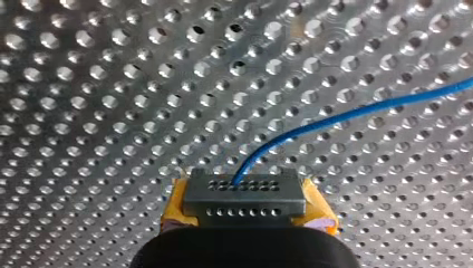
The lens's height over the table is 0.166 meters.
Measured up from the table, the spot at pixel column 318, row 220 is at 0.097 meters.
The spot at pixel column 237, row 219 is 0.098 meters above the table.
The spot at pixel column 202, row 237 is 0.122 meters above the table.
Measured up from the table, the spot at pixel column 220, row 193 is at 0.092 meters.
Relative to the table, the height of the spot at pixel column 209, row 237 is 0.122 meters.
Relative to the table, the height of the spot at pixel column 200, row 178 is 0.083 meters.
